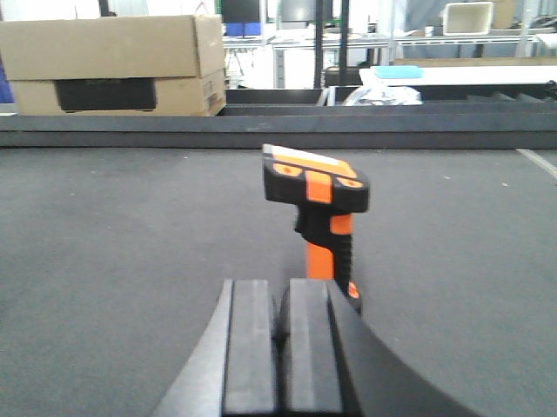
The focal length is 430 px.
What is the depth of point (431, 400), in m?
0.074
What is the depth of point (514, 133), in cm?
93.6
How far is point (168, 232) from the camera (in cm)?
65.2
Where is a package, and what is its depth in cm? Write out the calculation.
Position in the image: (157, 65)
Endpoints: (112, 17), (112, 114)
Span in the image = 114 - 17 = 97 px
Actual span ≈ 22.4 cm
Distance = focal length × actual span / span in the image = 430 × 22.4 / 97 = 99.3 cm
